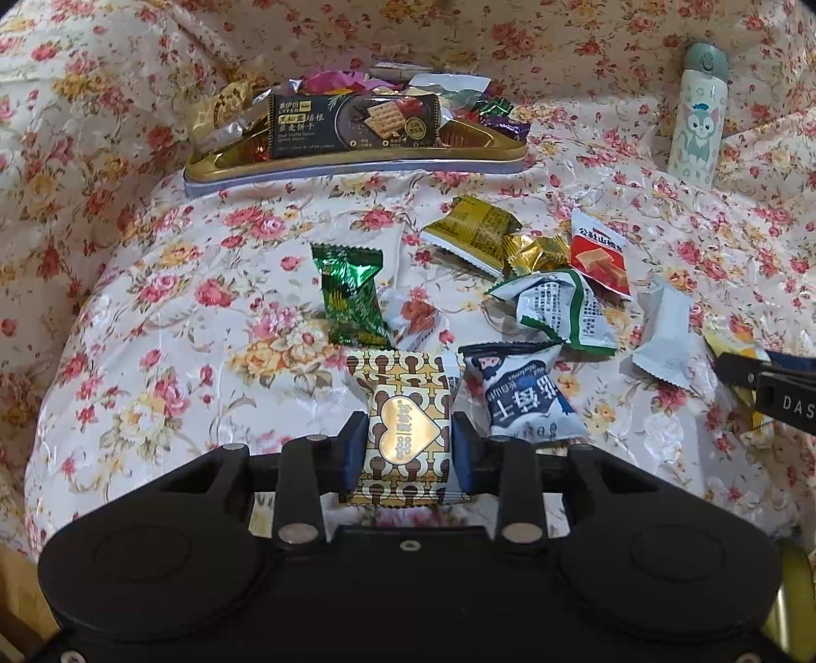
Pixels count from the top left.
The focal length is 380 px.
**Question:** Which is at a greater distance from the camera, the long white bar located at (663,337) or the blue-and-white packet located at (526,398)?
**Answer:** The long white bar

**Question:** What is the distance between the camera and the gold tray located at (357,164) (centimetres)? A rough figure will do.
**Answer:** About 27 centimetres

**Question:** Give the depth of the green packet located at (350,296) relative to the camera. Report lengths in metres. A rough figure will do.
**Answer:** About 0.17 metres

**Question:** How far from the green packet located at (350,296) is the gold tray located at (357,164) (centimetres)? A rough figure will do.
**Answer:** About 15 centimetres

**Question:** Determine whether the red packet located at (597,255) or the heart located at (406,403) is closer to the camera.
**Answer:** The heart

